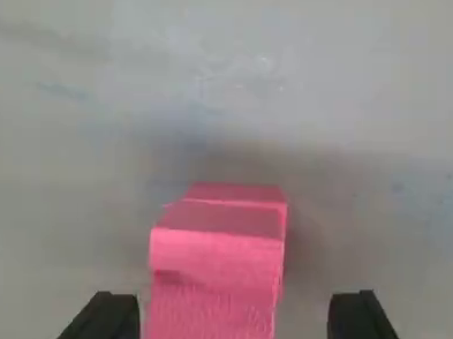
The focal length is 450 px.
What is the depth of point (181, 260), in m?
0.198
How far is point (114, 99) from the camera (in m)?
0.306
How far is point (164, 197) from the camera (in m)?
0.315
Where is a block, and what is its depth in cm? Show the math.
Pixel: (218, 270)
Edge pixels: (150, 267), (281, 277)
Span in the image = sqrt((281 - 150)^2 + (277 - 267)^2) = 131 px
True span: about 5.9 cm
Depth = focal length * true span / span in the image = 450 * 5.9 / 131 = 20.3 cm
